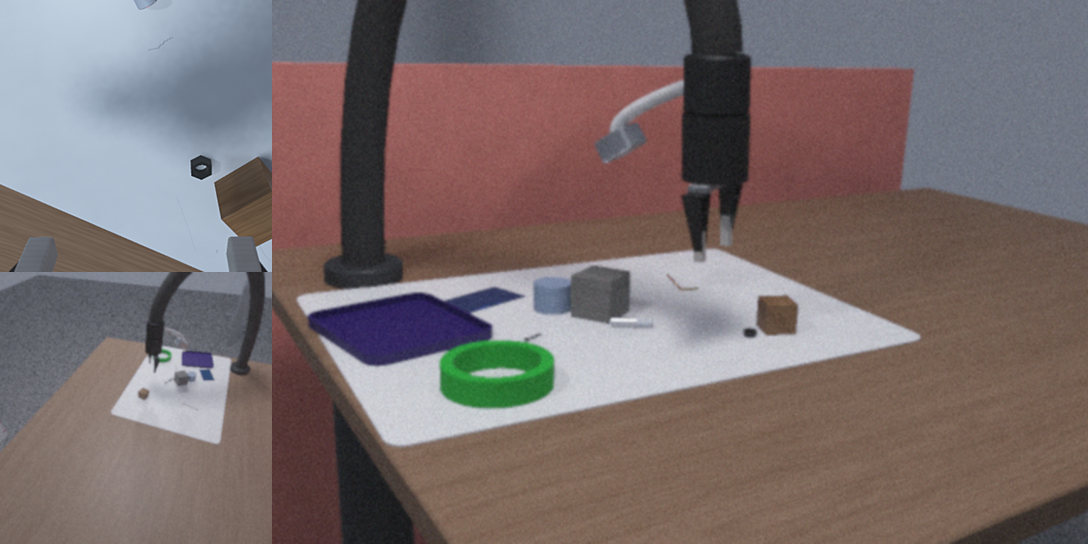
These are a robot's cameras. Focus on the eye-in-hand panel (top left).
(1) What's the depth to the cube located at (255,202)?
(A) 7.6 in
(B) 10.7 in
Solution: A
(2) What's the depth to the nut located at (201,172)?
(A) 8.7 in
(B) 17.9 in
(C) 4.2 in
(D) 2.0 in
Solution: A
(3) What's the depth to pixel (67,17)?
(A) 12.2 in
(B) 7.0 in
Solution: B
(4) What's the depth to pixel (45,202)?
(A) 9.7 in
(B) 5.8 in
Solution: A
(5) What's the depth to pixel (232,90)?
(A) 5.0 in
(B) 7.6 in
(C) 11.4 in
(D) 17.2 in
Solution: B
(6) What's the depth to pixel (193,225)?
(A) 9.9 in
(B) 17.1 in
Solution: A
